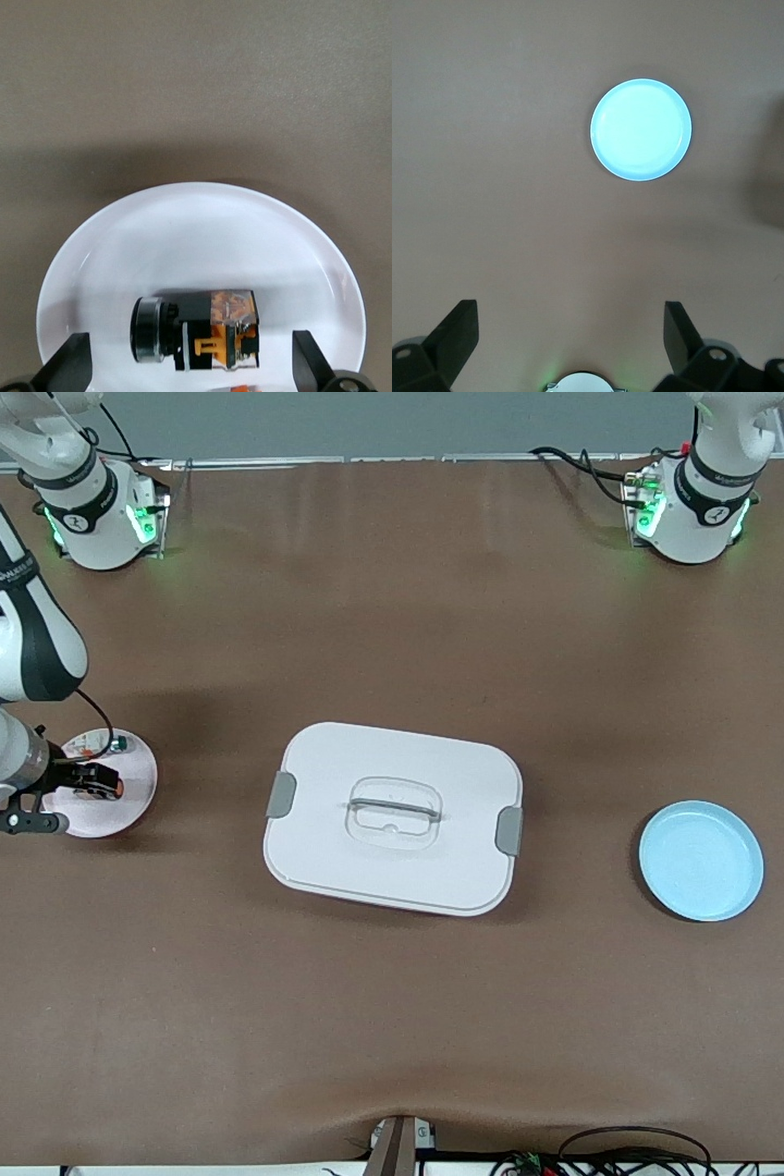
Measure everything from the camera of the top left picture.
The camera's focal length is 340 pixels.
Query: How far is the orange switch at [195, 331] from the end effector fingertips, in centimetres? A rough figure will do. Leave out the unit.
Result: 1
